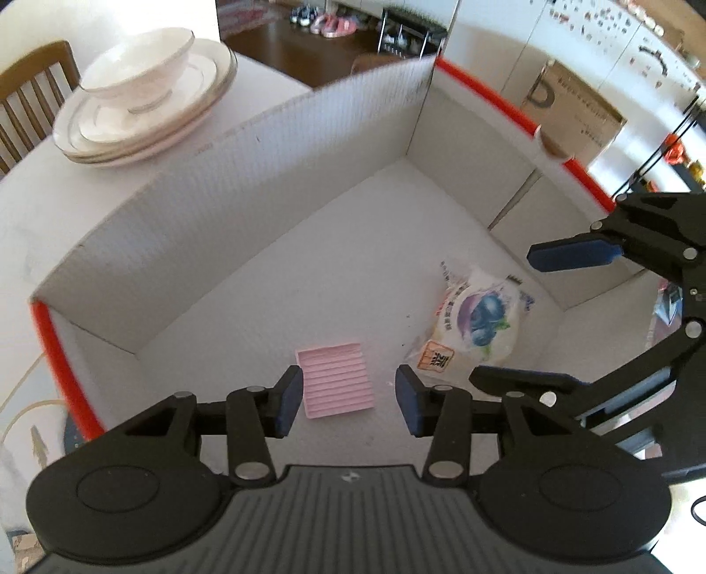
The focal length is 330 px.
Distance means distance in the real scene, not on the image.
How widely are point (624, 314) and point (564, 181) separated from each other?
0.304 feet

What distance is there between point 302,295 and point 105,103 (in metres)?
0.256

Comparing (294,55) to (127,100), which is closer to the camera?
(127,100)

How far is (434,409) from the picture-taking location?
0.099m

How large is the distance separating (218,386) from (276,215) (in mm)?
115

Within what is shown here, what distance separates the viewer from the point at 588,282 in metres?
0.200

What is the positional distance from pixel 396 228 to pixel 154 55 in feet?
0.916

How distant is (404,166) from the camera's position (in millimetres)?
271

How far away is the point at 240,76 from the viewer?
1.008 feet

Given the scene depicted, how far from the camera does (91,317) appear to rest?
131mm

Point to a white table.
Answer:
(66, 221)

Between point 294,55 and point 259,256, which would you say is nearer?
point 259,256

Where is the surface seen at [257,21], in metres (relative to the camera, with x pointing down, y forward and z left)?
(-1.974, 1.712, 0.673)

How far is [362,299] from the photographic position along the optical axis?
0.223m

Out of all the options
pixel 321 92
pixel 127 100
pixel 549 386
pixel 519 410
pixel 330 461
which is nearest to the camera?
pixel 519 410

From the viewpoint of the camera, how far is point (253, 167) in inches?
6.17

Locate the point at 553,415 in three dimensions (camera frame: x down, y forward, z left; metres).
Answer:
(0.034, 0.076, -0.057)

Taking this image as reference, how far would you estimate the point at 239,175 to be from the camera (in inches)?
6.04
